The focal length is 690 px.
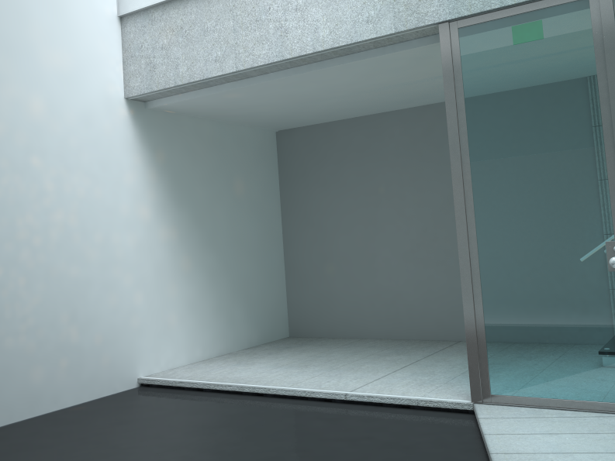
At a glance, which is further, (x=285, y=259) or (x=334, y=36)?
(x=285, y=259)

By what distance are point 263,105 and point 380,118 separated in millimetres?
1224

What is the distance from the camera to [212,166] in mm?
5844

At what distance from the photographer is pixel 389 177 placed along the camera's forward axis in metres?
6.09

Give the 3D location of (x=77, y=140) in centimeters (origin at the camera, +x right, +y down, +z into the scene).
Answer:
(-157, -61, 461)

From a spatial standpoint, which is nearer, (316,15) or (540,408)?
(540,408)

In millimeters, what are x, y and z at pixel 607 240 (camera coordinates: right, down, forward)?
(1431, 45, 3360)

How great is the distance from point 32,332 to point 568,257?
3.12m

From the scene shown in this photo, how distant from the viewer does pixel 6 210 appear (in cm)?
411

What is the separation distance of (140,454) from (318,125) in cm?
386

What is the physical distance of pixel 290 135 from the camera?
6.62 metres

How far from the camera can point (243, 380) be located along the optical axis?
469 centimetres

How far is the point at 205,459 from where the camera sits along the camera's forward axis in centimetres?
318

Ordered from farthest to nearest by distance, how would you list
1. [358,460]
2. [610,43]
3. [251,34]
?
[251,34], [610,43], [358,460]

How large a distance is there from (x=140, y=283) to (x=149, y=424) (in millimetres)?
1405

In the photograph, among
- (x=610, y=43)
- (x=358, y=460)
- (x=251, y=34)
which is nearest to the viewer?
(x=358, y=460)

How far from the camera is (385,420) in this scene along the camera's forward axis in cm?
369

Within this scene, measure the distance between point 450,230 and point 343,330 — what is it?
137 cm

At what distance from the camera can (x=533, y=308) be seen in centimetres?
355

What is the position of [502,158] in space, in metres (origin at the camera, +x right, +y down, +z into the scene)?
(1.01, -0.38, 3.60)

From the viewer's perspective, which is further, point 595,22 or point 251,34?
point 251,34

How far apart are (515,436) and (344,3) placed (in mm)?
2523

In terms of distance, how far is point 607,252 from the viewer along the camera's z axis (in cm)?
336
